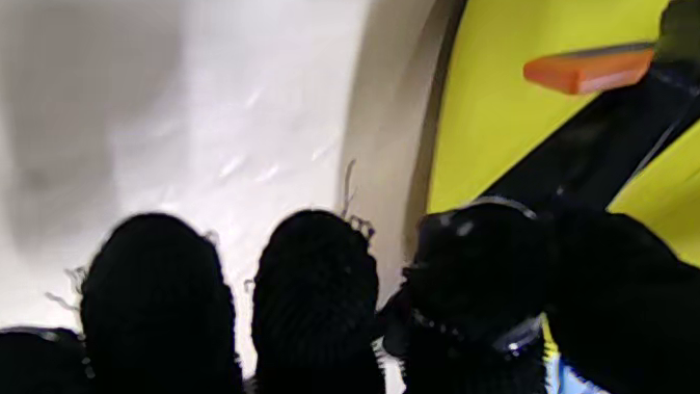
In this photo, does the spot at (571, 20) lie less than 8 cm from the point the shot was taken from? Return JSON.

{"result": false}

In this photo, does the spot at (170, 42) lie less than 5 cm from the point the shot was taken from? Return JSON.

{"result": false}

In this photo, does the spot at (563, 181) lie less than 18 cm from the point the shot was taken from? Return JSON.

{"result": true}

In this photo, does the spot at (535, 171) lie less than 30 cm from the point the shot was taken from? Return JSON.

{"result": true}

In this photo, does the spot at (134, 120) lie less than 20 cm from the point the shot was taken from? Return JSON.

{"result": true}

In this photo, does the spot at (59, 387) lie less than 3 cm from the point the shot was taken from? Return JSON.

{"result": false}

